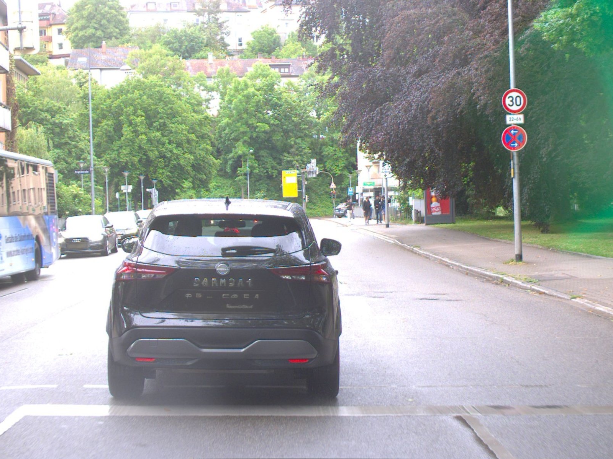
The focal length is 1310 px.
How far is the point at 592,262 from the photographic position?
96.8 ft

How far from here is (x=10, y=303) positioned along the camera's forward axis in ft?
73.6

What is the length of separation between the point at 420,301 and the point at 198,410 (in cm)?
1159

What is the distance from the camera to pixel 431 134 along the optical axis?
46.4 metres

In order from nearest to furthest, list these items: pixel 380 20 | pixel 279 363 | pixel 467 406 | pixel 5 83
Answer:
1. pixel 279 363
2. pixel 467 406
3. pixel 380 20
4. pixel 5 83

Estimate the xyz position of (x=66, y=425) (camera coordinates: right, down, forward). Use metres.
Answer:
(-1.70, 1.38, 9.30)

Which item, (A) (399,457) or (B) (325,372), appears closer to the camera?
(A) (399,457)

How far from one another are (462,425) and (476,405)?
1047 mm

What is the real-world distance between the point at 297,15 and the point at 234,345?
1879 inches

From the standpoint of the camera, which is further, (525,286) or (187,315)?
(525,286)

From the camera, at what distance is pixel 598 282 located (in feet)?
77.9

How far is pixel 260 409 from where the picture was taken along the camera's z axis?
9.75 m

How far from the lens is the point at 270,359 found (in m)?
9.43

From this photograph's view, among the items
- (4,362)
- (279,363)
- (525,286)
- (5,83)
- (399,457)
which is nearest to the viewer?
(399,457)

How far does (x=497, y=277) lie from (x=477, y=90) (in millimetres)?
16063

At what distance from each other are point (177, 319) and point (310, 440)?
4.49ft

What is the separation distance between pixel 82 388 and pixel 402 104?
3809cm

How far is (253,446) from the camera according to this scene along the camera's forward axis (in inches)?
353

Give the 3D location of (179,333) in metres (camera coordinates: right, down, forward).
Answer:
(-0.92, 0.74, 9.43)

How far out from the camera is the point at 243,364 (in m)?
9.42

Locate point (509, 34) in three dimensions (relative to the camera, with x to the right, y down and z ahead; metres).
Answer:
(5.47, -5.24, 35.44)

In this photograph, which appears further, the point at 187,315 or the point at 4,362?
the point at 4,362

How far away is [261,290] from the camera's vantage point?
935 cm
